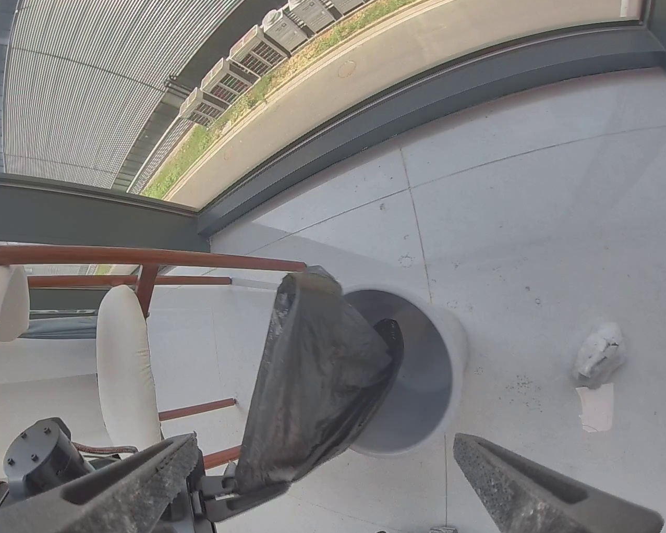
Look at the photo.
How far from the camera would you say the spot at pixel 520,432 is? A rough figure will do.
From where the picture was taken, the spot at pixel 520,432 is about 38 centimetres away.

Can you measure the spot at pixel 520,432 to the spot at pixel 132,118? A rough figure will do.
The vector from the spot at pixel 520,432 to the spot at pixel 132,118 has a length of 105 centimetres.

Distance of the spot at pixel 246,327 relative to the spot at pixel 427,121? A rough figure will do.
In the real scene, the spot at pixel 427,121 and the spot at pixel 246,327 are separated by 76 centimetres, point to point.

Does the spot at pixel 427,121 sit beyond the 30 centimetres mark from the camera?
yes

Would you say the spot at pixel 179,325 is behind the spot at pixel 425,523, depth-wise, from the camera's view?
yes

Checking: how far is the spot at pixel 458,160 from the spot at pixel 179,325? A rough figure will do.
Taking depth into account, the spot at pixel 458,160 and the spot at pixel 179,325 are 124 centimetres apart.

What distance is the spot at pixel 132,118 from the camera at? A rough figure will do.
The depth of the spot at pixel 132,118 is 51 centimetres.

